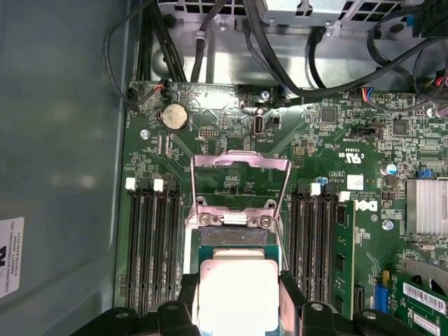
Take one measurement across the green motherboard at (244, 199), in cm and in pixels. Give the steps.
True span ≈ 22.4 cm
Endpoints: (121, 198), (406, 202)
Apparent span = √((406 − 121)² + (202 − 198)²) = 285 px
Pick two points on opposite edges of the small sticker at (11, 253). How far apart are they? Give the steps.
True span ≈ 3.0 cm
Endpoints: (11, 219), (11, 292)
Apparent span = 292 − 219 = 73 px
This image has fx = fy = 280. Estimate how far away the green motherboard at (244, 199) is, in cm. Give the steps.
Depth = focal length × true span / apparent span = 280 × 22.4 / 285 = 22.0 cm
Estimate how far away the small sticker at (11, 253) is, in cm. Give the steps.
Depth = focal length × true span / apparent span = 280 × 3.0 / 73 = 11.5 cm
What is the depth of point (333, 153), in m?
0.221
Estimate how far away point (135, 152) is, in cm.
22.1
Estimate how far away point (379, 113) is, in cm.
22.3
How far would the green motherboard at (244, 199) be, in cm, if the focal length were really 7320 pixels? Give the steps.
Depth = focal length × true span / apparent span = 7320 × 22.4 / 285 = 575.3 cm
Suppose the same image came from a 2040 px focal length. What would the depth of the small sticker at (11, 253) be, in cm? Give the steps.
Depth = focal length × true span / apparent span = 2040 × 3.0 / 73 = 83.8 cm
